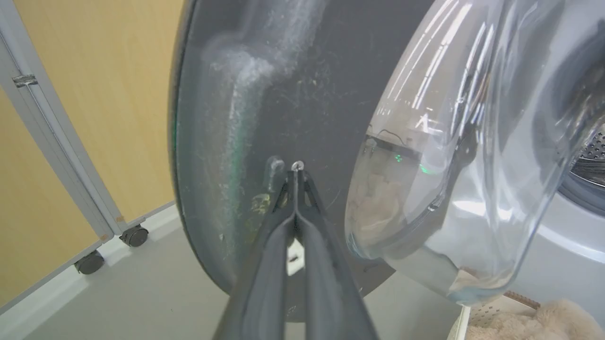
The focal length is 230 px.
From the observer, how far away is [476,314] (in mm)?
406

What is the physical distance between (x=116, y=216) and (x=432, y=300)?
901mm

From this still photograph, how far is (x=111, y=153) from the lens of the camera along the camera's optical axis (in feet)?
1.937

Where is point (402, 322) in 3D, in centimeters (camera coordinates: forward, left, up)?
(51.5, -23.9, -36.7)

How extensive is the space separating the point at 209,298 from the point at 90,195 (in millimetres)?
423

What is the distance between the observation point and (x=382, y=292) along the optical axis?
577 mm

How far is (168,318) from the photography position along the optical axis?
54.6 centimetres

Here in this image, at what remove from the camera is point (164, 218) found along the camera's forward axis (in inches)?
33.08

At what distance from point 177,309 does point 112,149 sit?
1.451 ft

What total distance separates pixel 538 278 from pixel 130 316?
0.942 metres

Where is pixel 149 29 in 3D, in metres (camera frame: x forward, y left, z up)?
(0.502, 0.336, 0.302)

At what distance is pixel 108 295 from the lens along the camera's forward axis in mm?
599

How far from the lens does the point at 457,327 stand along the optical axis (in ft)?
1.245

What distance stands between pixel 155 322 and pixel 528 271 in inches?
33.59

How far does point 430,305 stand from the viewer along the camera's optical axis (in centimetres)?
54.3

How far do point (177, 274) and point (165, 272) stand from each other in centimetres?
4.2

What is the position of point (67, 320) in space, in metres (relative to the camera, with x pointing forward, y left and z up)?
(0.533, 0.580, -0.395)

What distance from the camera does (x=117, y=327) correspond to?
530 millimetres
